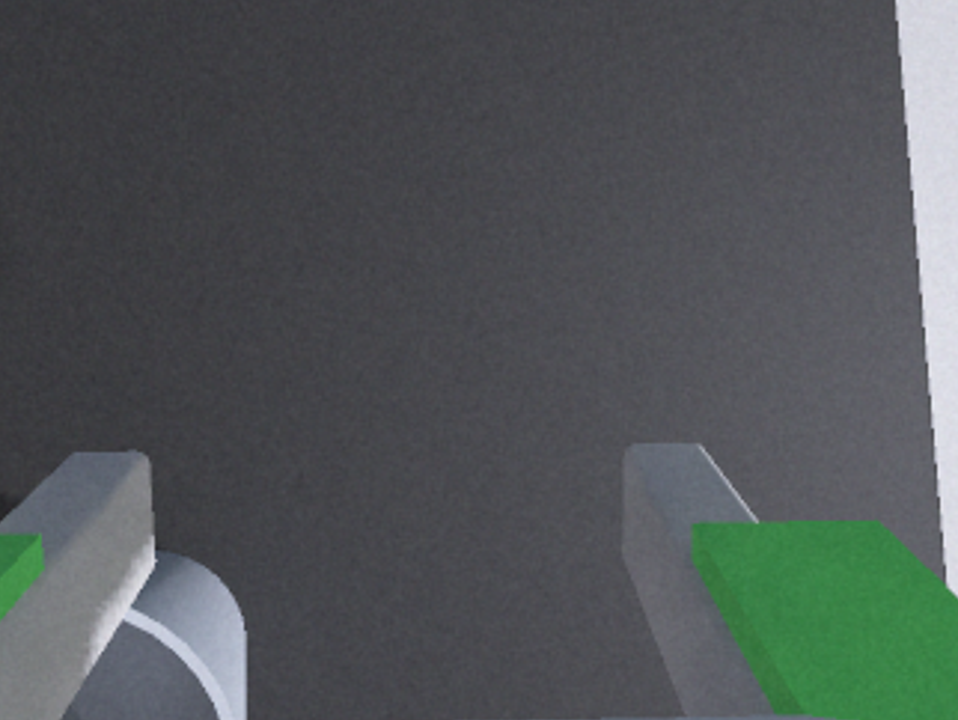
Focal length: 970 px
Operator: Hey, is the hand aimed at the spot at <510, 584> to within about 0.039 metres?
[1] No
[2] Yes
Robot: [1] No
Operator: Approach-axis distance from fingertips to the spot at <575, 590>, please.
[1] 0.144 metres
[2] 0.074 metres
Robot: [1] 0.144 metres
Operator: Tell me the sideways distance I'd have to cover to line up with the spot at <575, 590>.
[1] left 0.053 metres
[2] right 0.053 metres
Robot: [2] right 0.053 metres
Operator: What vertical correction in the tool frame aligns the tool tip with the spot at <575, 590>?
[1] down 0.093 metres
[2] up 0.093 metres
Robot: [1] down 0.093 metres
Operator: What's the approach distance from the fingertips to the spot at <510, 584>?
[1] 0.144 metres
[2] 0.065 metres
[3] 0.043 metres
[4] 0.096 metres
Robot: [1] 0.144 metres
